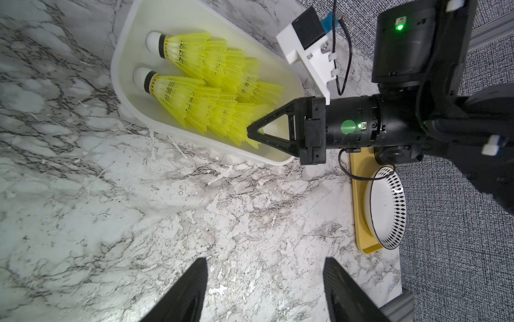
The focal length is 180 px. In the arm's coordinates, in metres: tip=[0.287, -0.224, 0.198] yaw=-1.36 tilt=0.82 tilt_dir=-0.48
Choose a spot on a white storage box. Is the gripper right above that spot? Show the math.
White storage box: at (120, 55)
Spot straight below the gripper: (186, 219)
Gap right in the image ≈ -0.081 m
Gap up in the image ≈ 0.162 m
Image right, in the arm's axes = (cos(yaw), sin(yaw)) = (cos(-1.36), sin(-1.36)) = (0.209, -0.978)
Image up, in the arm's axes = (-sin(yaw), cos(yaw)) = (0.978, 0.209)
Move = gap right * image right + gap up * image up = -0.081 * (0.209, -0.978) + 0.162 * (0.978, 0.209) = (0.142, 0.113) m
New position = tip + move = (0.287, -0.224) + (0.142, 0.113) = (0.429, -0.111) m
Length of the move = sqrt(0.142^2 + 0.113^2) = 0.181 m
Lined up (within 0.02 m)? 0.181 >= 0.02, so no
